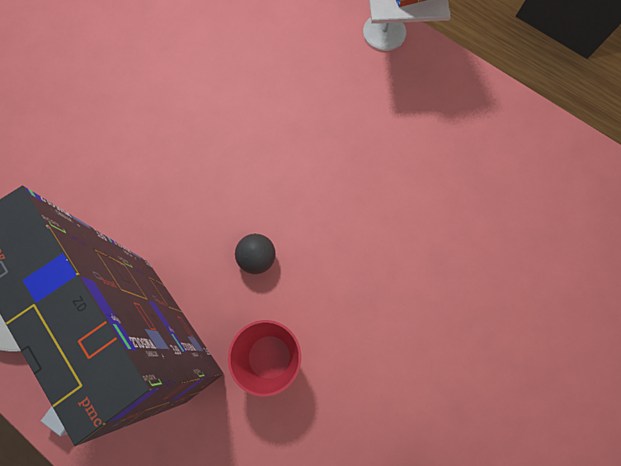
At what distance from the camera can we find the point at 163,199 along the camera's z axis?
64.0 cm

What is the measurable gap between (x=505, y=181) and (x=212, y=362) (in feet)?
1.586

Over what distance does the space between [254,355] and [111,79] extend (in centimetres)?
47.9

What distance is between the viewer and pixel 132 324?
0.359m

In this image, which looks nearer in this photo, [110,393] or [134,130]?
[110,393]

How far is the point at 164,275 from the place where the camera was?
61.0cm

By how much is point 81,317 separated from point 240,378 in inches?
9.63

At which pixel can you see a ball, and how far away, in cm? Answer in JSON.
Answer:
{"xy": [255, 253], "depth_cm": 56.5}

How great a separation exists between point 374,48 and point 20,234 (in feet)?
1.901

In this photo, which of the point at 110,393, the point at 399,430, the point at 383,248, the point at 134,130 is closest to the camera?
the point at 110,393

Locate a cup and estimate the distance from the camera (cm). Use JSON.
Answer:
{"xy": [264, 358], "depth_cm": 57.9}

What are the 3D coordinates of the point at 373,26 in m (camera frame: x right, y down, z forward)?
(0.101, -0.332, 0.715)

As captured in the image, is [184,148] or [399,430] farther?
[184,148]

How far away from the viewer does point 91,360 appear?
0.303 m

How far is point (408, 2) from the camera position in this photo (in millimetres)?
557

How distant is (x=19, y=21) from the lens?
2.357ft

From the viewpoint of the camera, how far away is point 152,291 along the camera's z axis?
1.669ft

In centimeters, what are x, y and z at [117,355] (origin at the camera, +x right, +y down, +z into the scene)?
(-13.3, 8.4, 30.5)

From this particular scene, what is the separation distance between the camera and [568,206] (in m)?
0.645

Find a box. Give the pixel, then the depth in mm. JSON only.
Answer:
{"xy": [87, 317], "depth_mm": 311}
